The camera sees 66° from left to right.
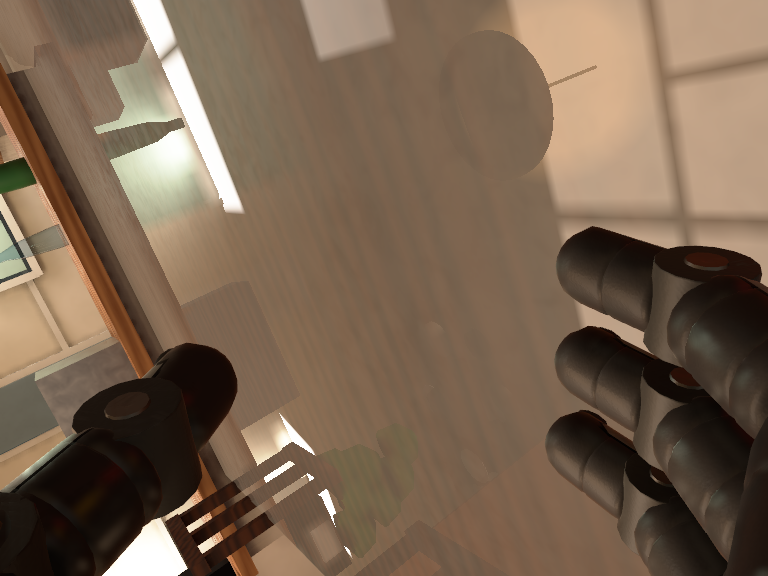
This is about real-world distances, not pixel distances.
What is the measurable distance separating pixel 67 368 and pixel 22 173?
0.70 m

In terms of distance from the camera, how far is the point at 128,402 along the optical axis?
0.11m

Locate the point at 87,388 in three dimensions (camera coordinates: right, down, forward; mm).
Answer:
(-1071, 363, 2152)

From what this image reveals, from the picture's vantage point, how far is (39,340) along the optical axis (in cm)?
408.6

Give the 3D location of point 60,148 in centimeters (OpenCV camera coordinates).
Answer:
(-112.9, -48.7, 208.1)

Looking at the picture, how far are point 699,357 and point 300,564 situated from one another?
3153 millimetres

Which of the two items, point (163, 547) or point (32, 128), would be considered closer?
point (32, 128)

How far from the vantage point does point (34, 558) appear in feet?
0.27

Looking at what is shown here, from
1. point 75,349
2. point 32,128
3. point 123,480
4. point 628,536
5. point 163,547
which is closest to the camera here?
point 123,480

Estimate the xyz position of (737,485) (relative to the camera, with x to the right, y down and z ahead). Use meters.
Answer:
(0.051, 0.029, 0.087)

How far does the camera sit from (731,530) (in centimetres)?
8.5

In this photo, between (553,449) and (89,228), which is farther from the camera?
(89,228)

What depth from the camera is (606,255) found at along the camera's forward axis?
11.0cm

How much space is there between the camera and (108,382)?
2.19m

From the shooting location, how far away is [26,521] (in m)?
0.09

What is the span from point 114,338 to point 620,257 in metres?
2.50

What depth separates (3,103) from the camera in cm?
195.5

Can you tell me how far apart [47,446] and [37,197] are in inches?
67.41

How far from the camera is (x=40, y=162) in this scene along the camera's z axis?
2007 mm

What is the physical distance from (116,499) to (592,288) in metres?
0.09

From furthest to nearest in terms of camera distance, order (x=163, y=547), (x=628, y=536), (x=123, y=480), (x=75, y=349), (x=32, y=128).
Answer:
(x=163, y=547) → (x=75, y=349) → (x=32, y=128) → (x=628, y=536) → (x=123, y=480)

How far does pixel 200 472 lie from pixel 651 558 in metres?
0.09

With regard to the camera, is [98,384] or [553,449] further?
[98,384]
